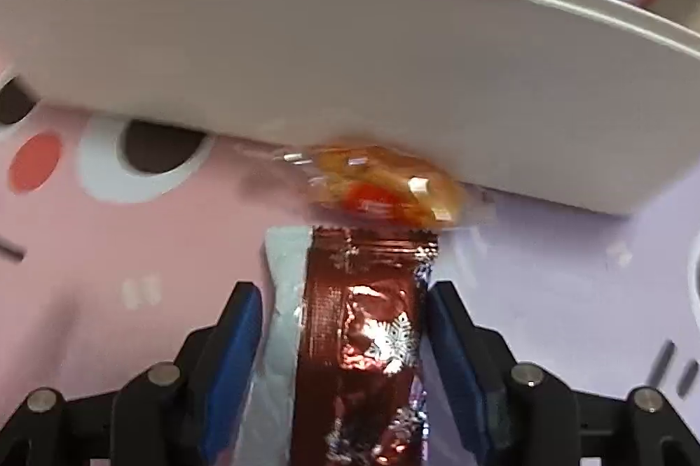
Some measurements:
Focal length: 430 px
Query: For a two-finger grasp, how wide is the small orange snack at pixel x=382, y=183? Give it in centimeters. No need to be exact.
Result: Best guess: 2 cm.
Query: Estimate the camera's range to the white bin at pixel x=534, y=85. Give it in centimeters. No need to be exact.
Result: Depth: 9 cm.
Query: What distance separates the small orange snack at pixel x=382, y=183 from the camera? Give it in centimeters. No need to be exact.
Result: The small orange snack at pixel x=382, y=183 sits about 12 cm away.
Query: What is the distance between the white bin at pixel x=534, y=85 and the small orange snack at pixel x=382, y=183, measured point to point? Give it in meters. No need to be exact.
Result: My estimate is 0.05 m.
